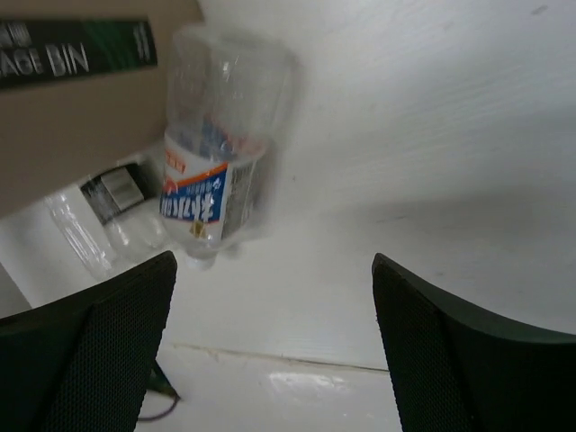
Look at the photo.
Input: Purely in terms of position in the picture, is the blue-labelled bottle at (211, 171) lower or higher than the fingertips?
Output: higher
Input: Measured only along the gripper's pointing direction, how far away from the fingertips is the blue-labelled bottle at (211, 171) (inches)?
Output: about 3.6 inches
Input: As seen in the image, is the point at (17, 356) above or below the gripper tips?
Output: below
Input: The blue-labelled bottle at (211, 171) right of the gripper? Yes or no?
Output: no
